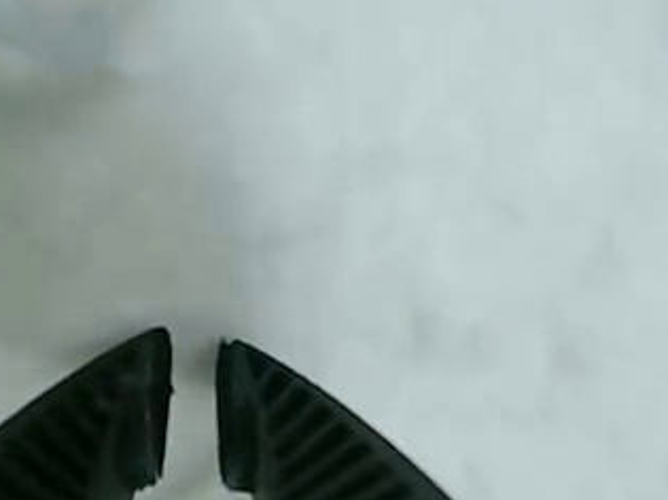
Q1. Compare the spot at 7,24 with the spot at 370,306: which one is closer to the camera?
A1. spot at 7,24

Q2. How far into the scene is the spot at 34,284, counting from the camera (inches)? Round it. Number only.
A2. 5

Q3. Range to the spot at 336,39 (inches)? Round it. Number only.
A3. 5

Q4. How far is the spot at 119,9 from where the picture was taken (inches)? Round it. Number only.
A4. 5

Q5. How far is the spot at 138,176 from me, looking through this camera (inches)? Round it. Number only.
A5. 5

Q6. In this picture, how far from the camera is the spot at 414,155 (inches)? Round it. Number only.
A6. 5

